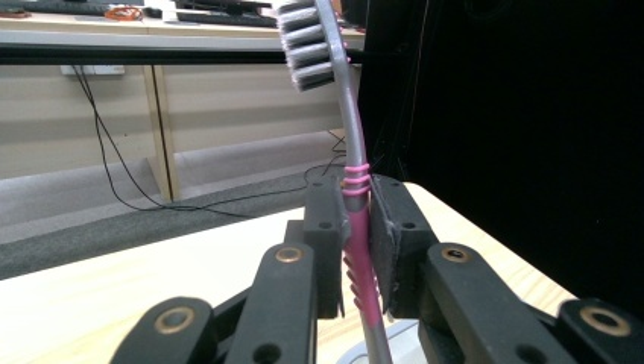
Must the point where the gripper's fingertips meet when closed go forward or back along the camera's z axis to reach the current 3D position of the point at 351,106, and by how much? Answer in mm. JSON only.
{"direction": "back", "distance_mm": 19}

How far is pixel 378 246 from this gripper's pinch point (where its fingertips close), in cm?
2.7

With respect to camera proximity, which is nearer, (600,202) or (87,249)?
(600,202)

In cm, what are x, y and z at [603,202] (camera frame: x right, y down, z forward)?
(81.8, 6.1, 94.1)

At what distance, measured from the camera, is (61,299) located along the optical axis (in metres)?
0.31

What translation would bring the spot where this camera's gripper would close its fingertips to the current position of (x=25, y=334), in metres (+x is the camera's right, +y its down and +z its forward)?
(-0.261, 0.123, 0.165)

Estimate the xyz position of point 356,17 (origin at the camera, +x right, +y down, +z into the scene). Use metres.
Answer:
(0.195, -0.900, 1.794)

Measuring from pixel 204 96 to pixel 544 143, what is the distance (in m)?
1.26

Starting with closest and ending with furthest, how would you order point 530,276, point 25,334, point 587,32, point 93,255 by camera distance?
point 25,334
point 530,276
point 587,32
point 93,255

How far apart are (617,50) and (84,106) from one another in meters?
1.60

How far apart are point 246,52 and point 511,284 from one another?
2.924 ft

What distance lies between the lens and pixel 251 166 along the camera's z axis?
74.24 inches

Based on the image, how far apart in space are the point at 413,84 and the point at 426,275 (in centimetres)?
141.5

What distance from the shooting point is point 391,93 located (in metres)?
1.39

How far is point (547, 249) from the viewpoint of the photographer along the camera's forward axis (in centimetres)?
110.3

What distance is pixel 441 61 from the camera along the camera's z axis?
1.29 m

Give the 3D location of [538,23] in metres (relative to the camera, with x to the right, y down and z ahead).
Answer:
(0.652, -0.473, 0.975)

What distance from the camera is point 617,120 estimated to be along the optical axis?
2.862ft

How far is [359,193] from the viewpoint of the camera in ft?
0.32

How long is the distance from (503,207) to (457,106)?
41.4 cm

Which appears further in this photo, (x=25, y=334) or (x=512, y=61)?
(x=512, y=61)

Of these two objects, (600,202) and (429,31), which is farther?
(429,31)

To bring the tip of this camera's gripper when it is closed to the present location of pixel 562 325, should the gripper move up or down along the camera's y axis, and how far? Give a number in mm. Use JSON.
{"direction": "down", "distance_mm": 18}

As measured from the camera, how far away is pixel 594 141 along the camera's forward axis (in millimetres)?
924

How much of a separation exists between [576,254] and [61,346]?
128.3cm

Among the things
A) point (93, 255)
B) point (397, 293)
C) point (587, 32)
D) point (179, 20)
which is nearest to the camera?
point (397, 293)

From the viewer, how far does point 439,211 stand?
0.52 metres
